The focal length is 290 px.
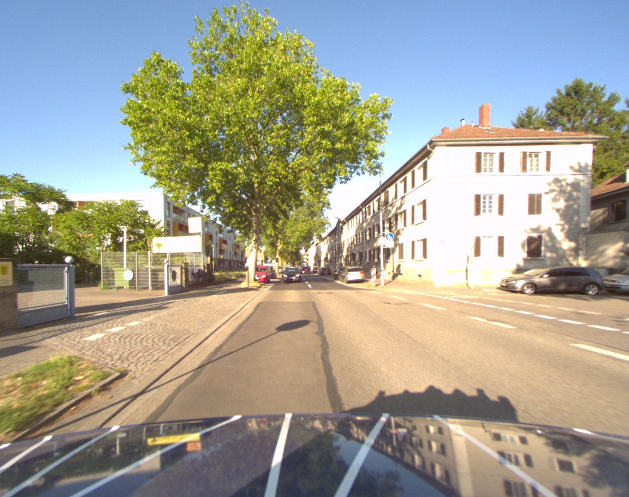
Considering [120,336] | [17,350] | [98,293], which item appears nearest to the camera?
[17,350]

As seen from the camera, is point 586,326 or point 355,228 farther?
point 355,228

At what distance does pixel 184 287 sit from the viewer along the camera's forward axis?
15.1 metres

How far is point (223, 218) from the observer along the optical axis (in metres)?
26.4

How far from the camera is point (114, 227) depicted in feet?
65.1

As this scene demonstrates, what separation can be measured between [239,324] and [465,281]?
57.1 ft

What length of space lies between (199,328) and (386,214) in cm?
2661

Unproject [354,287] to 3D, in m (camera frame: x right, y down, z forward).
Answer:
(2.87, 2.95, 21.49)

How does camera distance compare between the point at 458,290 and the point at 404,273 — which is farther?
the point at 404,273

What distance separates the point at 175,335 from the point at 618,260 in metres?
24.9

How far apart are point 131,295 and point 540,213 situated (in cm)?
2567

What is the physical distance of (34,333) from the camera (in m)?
6.06

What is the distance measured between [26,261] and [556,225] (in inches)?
1614

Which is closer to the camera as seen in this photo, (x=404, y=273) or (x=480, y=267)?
(x=480, y=267)

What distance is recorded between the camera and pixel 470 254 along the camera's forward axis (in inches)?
807

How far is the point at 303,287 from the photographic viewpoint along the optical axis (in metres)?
21.3

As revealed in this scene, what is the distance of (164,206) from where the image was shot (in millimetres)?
42755

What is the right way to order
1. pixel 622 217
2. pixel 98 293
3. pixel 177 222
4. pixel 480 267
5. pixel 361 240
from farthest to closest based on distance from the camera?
pixel 177 222 > pixel 361 240 > pixel 622 217 > pixel 480 267 > pixel 98 293

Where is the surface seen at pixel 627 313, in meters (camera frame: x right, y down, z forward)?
(9.98, 2.14, 10.08)

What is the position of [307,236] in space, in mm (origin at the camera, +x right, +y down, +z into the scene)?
(-1403, -1743, 45218)

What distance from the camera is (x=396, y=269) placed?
90.6 feet

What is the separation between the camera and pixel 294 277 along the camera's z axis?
2682 centimetres

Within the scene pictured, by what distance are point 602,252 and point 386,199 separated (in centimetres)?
1614
